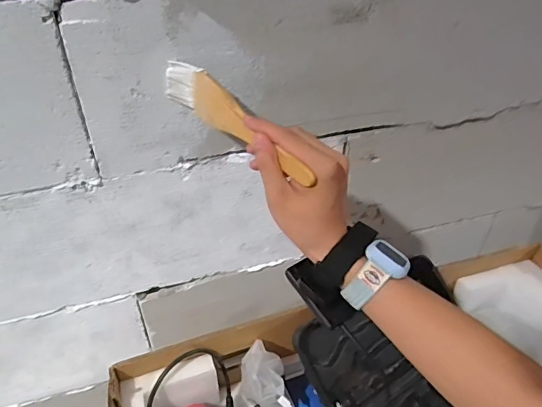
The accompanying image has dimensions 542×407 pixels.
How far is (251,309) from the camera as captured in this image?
717 mm

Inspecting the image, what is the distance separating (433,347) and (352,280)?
0.257 ft

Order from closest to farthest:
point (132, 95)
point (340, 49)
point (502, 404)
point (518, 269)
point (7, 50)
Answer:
point (502, 404), point (7, 50), point (132, 95), point (340, 49), point (518, 269)

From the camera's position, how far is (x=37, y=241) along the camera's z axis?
50.7 centimetres

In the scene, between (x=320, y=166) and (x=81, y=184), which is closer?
(x=320, y=166)

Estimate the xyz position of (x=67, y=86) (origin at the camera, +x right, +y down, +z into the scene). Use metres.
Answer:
(-0.202, -0.116, 0.424)

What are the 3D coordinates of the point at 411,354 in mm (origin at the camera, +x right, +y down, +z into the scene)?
(113, 122, 375)

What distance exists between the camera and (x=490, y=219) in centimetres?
78.9

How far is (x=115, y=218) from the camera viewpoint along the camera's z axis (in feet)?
1.74

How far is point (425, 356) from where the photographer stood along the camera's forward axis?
366 millimetres

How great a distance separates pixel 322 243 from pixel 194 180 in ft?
0.69

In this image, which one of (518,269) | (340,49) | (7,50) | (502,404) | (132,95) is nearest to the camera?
(502,404)

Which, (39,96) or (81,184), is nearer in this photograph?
(39,96)

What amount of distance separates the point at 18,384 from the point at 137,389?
21.2 centimetres

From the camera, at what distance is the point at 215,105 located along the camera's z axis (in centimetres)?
42.4

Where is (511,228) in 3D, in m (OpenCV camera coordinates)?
(0.414, 0.044, 0.823)

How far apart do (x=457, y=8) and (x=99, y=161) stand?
44.4cm

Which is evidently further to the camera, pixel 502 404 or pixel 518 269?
pixel 518 269

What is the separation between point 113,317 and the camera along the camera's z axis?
0.62 metres

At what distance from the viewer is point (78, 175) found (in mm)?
480

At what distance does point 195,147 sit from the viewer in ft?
1.68

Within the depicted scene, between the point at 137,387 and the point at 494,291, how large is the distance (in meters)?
0.60

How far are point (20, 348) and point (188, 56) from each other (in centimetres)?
48.0
